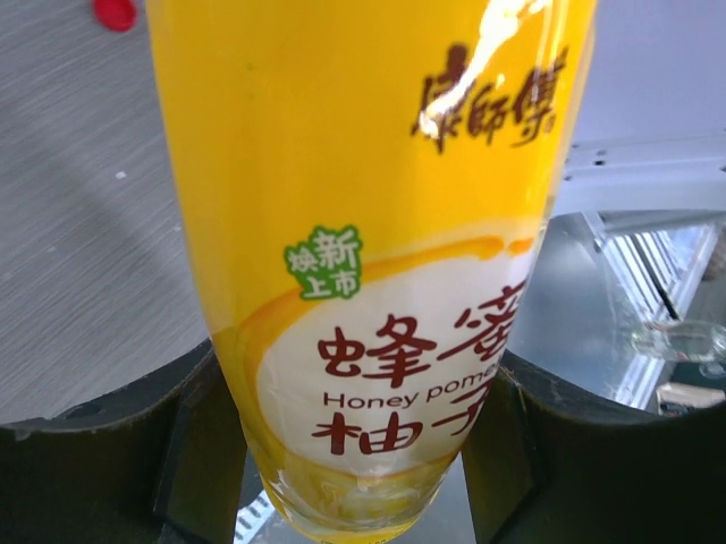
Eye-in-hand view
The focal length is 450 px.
How far apart are the spot at pixel [526, 341] and the spot at pixel [136, 130] in real space, point to point? -> ~54.3 centimetres
How far apart are the spot at pixel [593, 360] and the spot at pixel [459, 291] in real space, point to point? -> ~75.8 centimetres
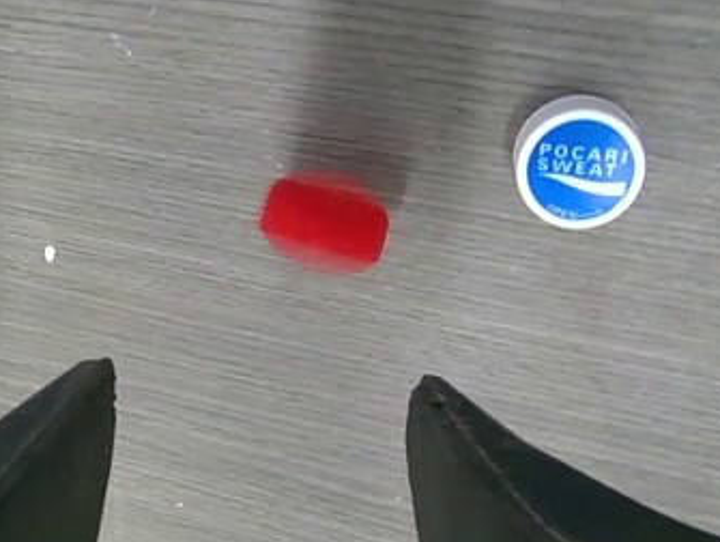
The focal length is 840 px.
How far apart are the spot at pixel [52, 127] and the spot at pixel [168, 173] in real space, point to point? -> ~3.8 centimetres
How far apart are the spot at pixel [510, 403] and the spot at pixel [321, 18] in real space, point to point? -> ~11.9 centimetres
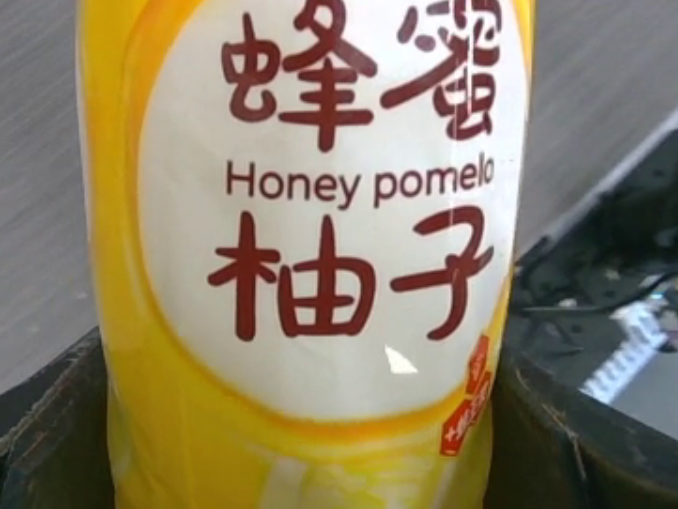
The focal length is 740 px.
How far apart are the spot at pixel [590, 6] and the spot at pixel [308, 106] in real space, point to point? -> ~57.8 centimetres
How far apart are the spot at pixel [359, 265] and the spot at pixel [588, 357] in real space, point to point? -> ~51.1 centimetres
